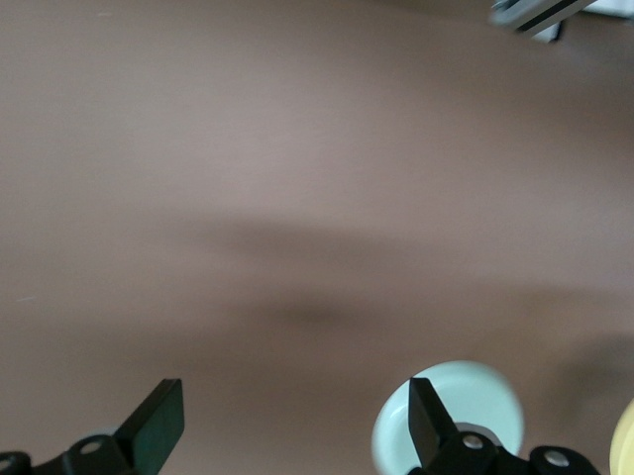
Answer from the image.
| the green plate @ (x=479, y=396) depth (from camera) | 44.8 centimetres |
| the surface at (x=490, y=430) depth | 45.7 centimetres |
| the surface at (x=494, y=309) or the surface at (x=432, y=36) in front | The surface at (x=432, y=36) |
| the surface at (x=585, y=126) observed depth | 41.7 centimetres |
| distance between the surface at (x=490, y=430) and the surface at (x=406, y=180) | 31.8 centimetres |
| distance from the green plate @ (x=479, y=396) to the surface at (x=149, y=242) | 40.7 centimetres |
